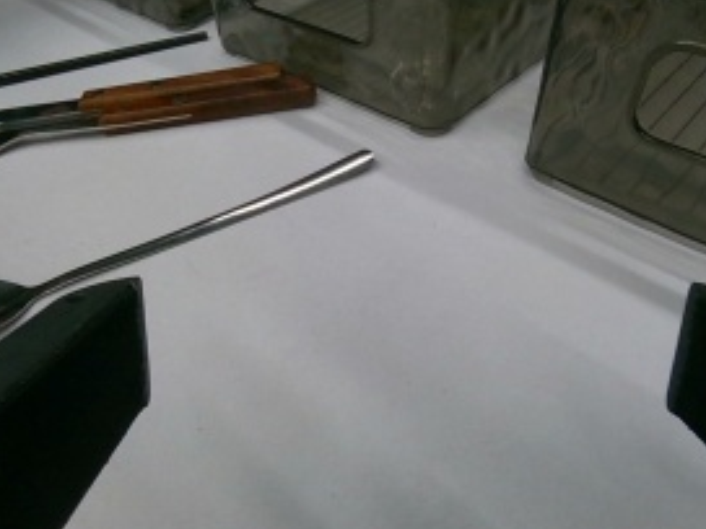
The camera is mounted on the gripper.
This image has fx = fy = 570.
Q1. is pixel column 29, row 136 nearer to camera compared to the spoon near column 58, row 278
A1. No

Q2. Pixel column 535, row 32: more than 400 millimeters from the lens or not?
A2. No

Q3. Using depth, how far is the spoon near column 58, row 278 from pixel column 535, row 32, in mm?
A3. Approx. 226 millimeters

